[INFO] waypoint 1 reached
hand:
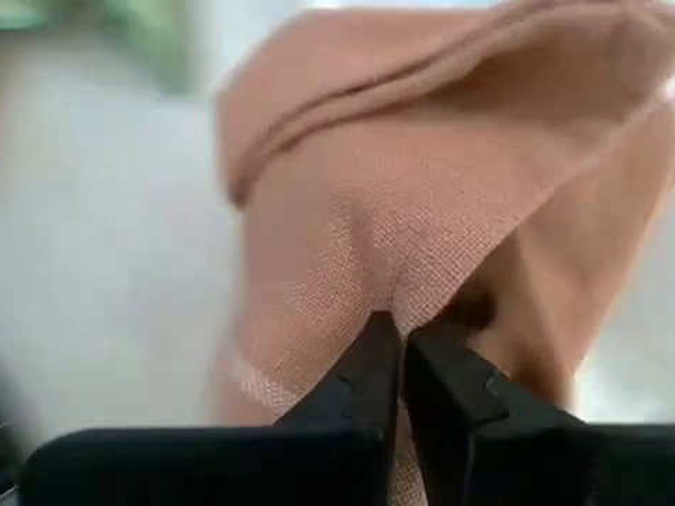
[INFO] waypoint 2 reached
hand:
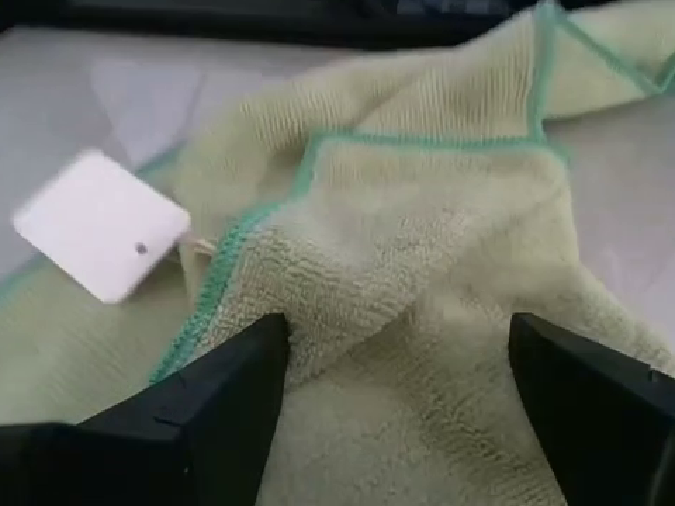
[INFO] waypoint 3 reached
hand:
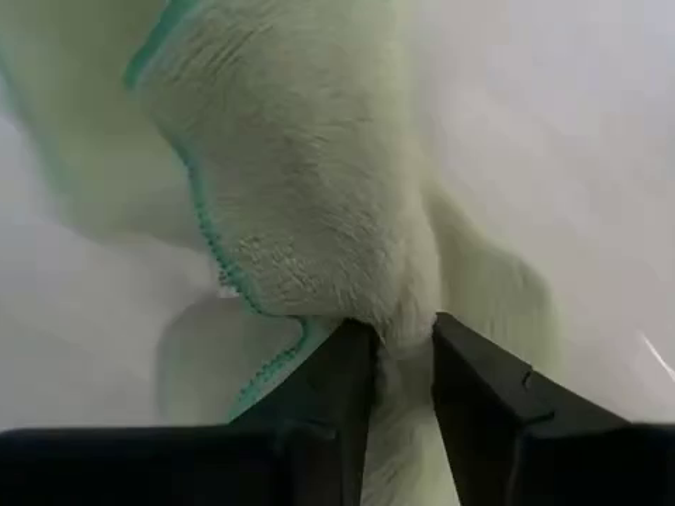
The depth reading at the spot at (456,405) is 8.2 cm.
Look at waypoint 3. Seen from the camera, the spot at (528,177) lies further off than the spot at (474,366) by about 19.0 cm.
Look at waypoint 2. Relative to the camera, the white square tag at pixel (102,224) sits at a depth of 14.4 cm.
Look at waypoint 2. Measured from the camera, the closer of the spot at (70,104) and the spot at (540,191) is the spot at (540,191).
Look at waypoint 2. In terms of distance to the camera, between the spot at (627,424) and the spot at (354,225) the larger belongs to the spot at (354,225).
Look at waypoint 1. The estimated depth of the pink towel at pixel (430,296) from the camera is 10.1 cm.
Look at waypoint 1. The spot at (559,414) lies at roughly 6.0 cm from the camera.
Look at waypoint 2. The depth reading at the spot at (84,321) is 14.1 cm.
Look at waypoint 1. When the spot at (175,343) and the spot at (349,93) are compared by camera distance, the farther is the spot at (175,343).
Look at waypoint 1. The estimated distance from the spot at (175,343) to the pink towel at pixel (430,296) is 22.8 cm.
